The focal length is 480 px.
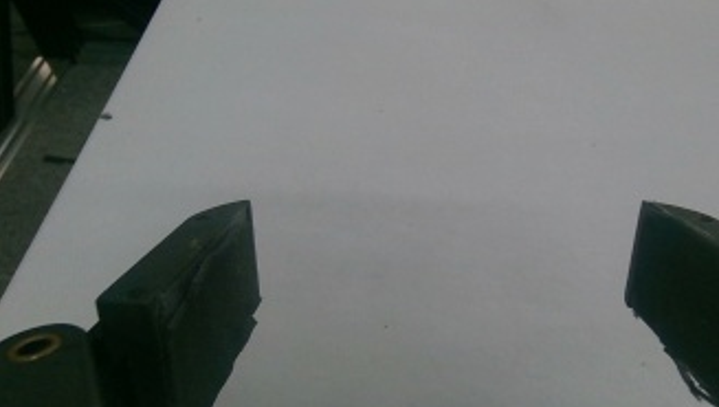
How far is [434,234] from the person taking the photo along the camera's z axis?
0.16 meters

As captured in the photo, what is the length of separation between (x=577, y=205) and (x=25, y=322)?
0.18m

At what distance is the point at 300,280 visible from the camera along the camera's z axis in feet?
0.49

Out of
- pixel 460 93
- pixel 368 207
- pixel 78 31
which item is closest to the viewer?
pixel 368 207

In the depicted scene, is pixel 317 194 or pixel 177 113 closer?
pixel 317 194

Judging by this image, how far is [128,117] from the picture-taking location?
0.623 ft

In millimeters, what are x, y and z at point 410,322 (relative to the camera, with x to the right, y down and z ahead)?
(15, 35, 140)

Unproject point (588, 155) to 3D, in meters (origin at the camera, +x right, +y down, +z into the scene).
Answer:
(0.094, -0.020, 0.190)

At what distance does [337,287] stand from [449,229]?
44mm

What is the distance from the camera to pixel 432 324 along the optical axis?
0.14 metres

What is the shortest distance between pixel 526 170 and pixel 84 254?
15.5 centimetres

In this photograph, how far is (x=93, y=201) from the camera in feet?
0.54

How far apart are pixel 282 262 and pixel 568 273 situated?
0.09m

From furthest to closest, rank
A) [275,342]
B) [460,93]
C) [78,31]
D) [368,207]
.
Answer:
1. [78,31]
2. [460,93]
3. [368,207]
4. [275,342]

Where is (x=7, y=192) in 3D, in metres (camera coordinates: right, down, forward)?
(-0.717, -0.021, 1.018)

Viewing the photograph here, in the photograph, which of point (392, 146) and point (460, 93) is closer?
point (392, 146)

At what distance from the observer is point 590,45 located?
0.25 m

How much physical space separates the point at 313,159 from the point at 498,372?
0.10 m

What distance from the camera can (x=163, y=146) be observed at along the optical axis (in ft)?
0.59

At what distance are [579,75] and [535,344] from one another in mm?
148

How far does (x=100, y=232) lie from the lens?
0.509ft

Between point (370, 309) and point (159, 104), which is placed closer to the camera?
point (370, 309)

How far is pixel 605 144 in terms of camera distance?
19.4 centimetres
